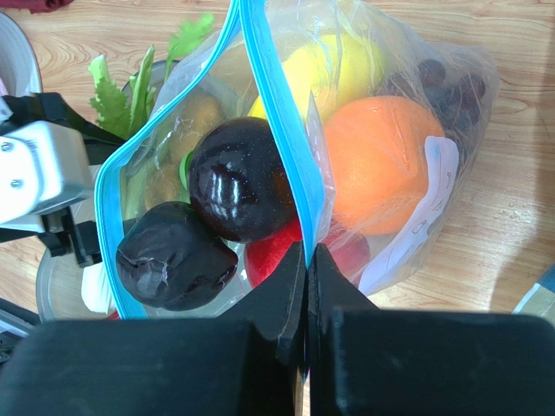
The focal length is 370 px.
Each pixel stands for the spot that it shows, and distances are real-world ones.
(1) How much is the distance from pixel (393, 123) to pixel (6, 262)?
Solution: about 26.0 inches
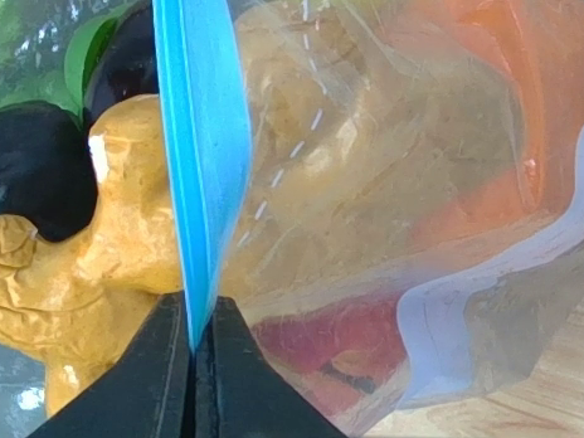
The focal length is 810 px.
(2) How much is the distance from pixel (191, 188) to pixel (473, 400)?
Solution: about 10.6 inches
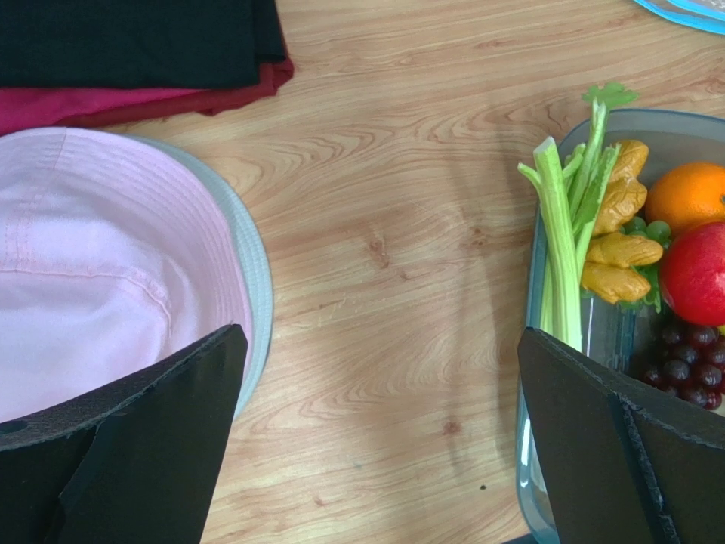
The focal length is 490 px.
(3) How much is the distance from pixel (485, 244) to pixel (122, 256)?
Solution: about 11.7 inches
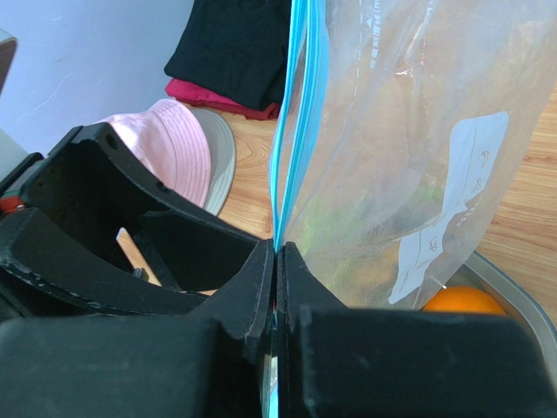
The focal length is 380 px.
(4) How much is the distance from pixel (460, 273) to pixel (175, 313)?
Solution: about 12.2 inches
